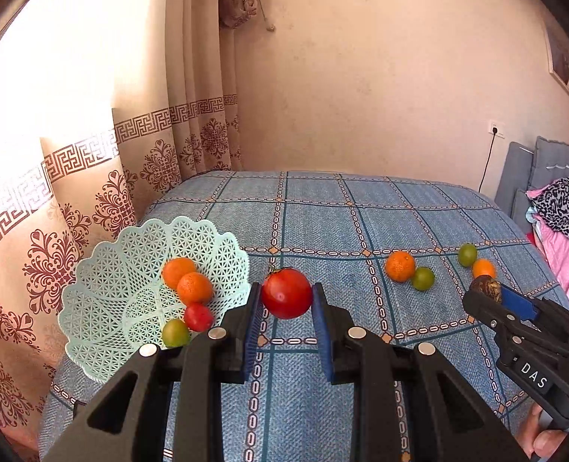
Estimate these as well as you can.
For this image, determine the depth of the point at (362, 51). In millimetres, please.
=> around 782 millimetres
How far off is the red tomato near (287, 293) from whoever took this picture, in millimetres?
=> around 110 millimetres
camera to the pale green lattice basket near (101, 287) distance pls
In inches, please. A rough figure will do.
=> around 8 inches
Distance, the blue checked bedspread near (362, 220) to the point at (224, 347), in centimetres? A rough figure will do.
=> around 33 centimetres
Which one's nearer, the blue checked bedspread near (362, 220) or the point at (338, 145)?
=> the blue checked bedspread near (362, 220)
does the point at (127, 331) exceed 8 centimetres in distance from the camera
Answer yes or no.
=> yes
